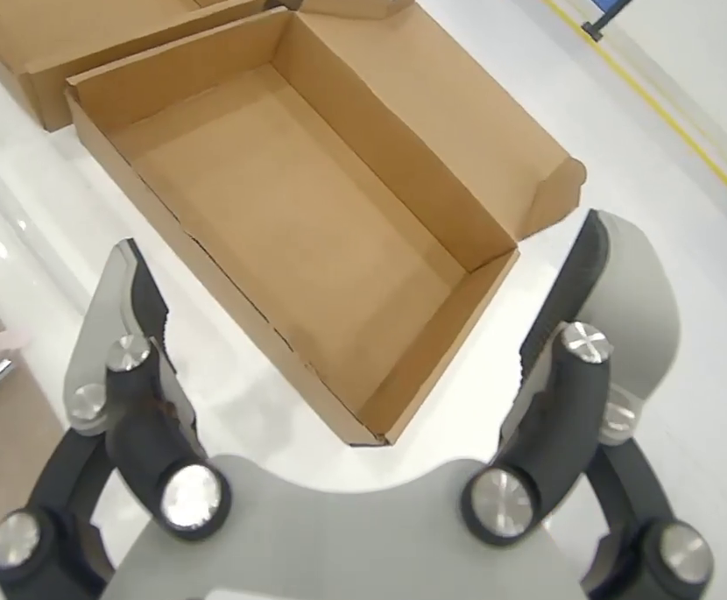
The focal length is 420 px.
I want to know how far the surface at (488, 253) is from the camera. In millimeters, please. 398 mm.
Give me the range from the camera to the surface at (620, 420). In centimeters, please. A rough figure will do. Somewhere near 9 cm.
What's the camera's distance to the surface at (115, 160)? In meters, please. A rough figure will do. Somewhere near 0.27 m.
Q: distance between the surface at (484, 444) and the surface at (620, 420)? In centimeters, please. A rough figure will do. Straight line: 32 cm.
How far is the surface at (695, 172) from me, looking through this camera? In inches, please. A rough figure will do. Close to 92 in.
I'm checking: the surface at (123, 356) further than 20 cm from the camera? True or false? False
